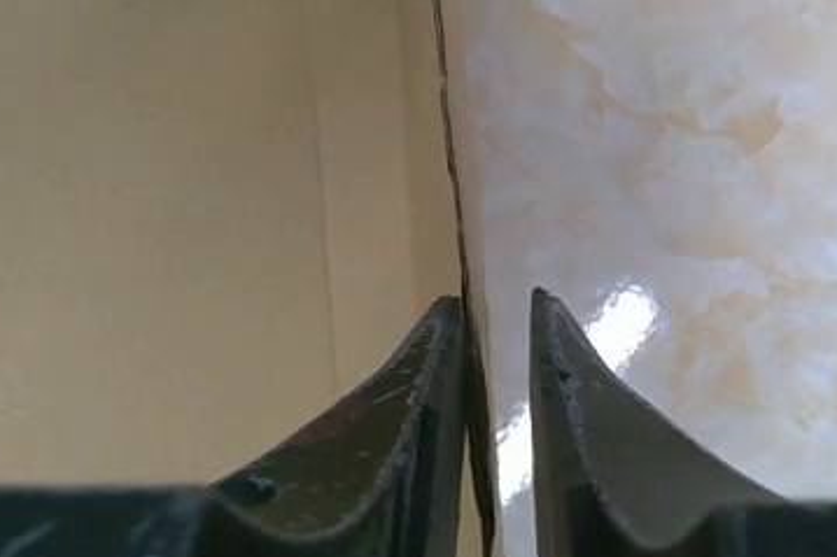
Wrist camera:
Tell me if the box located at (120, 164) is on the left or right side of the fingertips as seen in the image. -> left
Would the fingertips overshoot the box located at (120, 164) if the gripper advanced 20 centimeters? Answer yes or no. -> yes
